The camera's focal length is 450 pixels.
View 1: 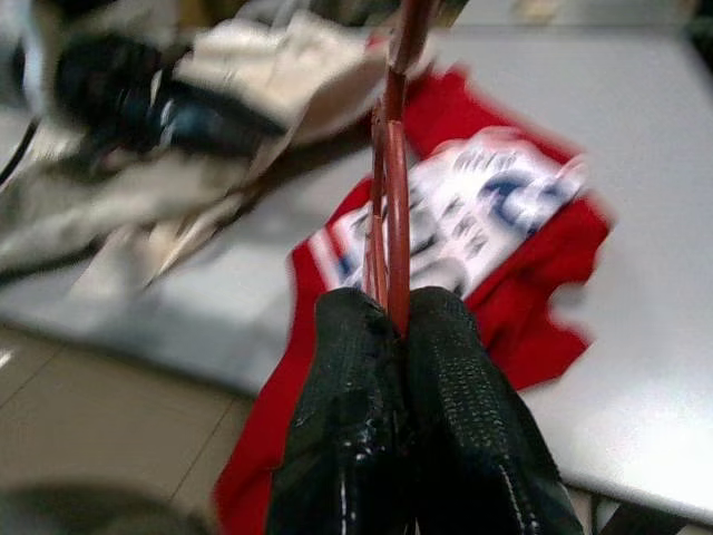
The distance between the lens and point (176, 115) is 0.263 m.
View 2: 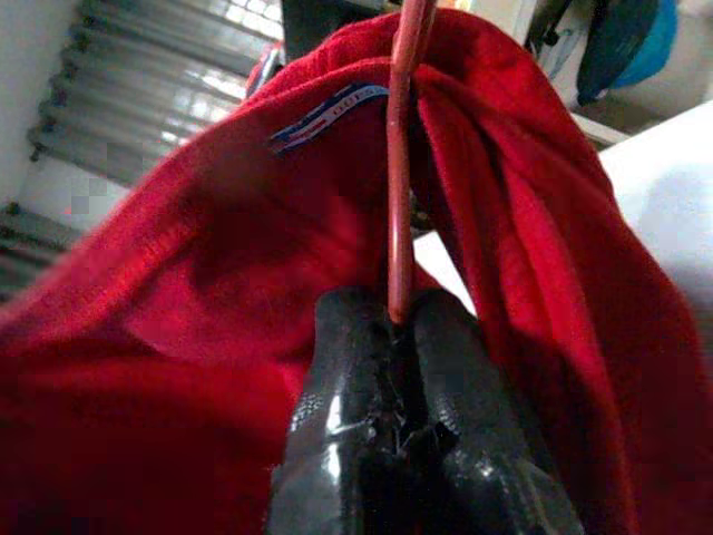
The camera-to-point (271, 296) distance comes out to 0.106 m.
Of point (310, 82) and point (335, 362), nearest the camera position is point (335, 362).
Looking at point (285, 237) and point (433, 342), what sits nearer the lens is point (433, 342).
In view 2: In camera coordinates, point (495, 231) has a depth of 0.094 m.
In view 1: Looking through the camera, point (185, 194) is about 0.358 m away.
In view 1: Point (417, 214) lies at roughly 0.261 m from the camera.
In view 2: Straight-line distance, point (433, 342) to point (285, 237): 0.048 m.
